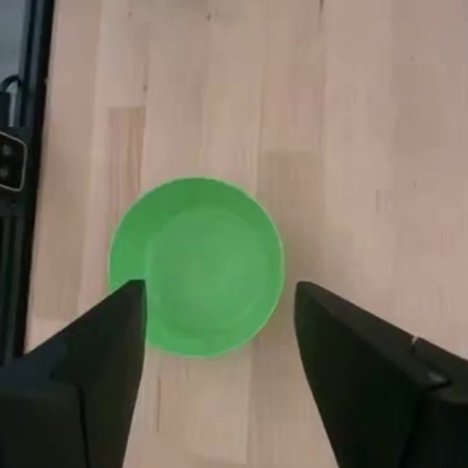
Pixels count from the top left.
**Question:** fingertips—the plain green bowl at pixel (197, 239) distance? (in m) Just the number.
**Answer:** 0.219

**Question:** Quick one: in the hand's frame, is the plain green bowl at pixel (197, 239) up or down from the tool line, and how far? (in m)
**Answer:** 0.060 down

